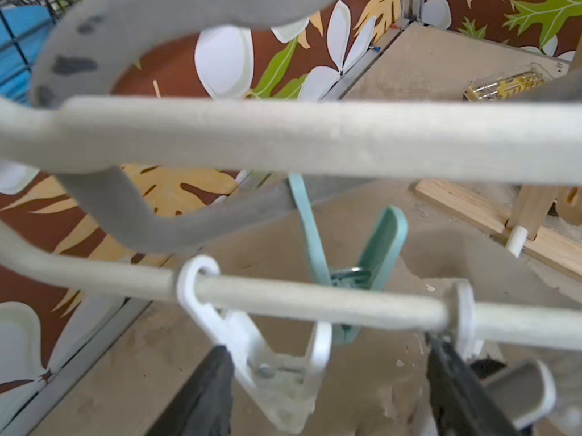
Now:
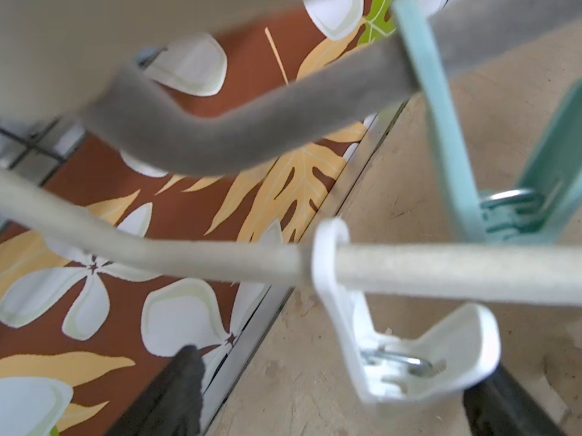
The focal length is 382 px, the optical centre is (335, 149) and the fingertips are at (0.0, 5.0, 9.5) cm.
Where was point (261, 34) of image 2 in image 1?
[149, 84]
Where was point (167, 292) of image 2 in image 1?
out of view
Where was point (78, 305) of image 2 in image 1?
out of view
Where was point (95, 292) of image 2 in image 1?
out of view
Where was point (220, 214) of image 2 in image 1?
[66, 241]
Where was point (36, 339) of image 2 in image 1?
out of view
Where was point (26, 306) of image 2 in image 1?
out of view
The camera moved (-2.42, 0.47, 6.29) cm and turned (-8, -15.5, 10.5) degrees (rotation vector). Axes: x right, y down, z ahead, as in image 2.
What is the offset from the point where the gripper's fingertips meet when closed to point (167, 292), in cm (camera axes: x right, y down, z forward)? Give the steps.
Same point in image 1: out of view, so can't triangulate
Depth by eye ~ 30.8 cm
Right of the camera ~ -13.6 cm
Down from the camera ~ 10.8 cm
From the fingertips = (right, down, depth) - fingertips = (-13.6, 10.8, 30.8) - (0.0, 5.0, 9.5) = (-13.6, 5.8, 21.3) cm
Between the fingers? no
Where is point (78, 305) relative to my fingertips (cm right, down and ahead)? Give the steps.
Same point in image 1: out of view, so can't triangulate
Depth by eye ~ 25.7 cm
Right of the camera ~ -17.3 cm
Down from the camera ~ 9.9 cm
From the fingertips = (right, down, depth) - fingertips = (-17.3, 9.9, 25.7) - (0.0, 5.0, 9.5) = (-17.3, 4.9, 16.2) cm
Between the fingers? no
